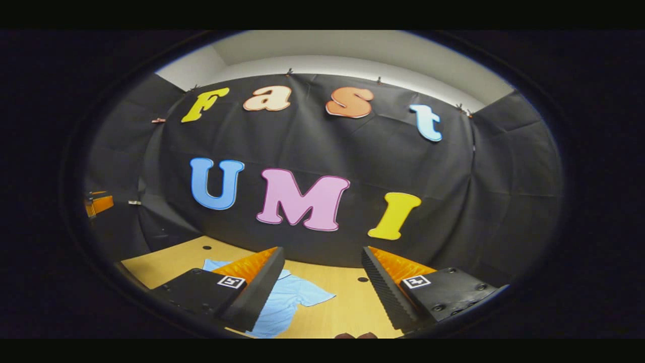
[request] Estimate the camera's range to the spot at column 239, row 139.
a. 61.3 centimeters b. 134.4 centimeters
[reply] a.
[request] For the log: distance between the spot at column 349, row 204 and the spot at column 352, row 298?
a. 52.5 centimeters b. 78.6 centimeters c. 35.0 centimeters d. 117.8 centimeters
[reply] a.
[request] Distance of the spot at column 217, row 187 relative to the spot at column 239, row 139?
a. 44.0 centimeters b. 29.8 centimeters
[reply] b.
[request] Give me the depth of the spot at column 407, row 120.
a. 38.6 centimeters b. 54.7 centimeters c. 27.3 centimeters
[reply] b.
